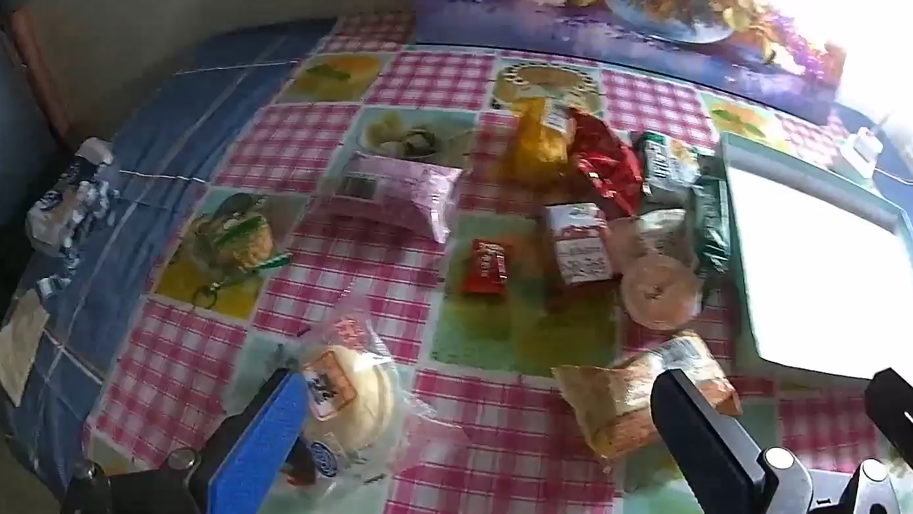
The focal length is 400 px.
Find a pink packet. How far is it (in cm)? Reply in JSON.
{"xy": [393, 192], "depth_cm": 27.2}
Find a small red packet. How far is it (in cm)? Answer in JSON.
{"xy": [488, 263], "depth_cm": 26.2}
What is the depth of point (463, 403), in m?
0.223
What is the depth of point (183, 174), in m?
0.342
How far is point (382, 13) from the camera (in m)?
0.528
